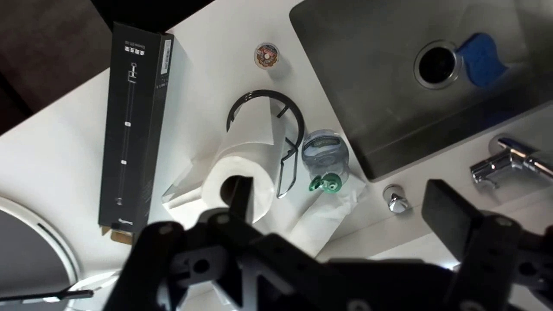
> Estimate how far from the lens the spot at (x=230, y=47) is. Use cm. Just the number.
62.4
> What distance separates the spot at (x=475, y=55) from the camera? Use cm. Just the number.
72.9
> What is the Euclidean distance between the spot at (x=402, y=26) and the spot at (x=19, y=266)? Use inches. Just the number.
43.4
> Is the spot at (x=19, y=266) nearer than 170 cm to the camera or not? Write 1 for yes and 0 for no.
1
